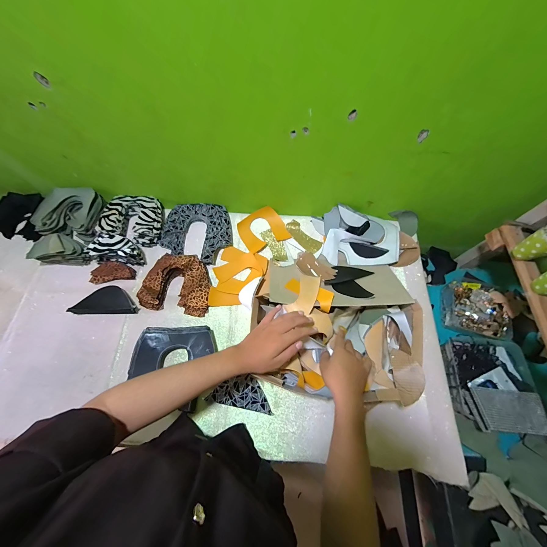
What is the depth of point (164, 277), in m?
0.576
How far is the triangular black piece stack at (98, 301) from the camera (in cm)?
58.8
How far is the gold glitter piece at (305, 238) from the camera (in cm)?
66.8
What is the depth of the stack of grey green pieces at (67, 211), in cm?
66.0
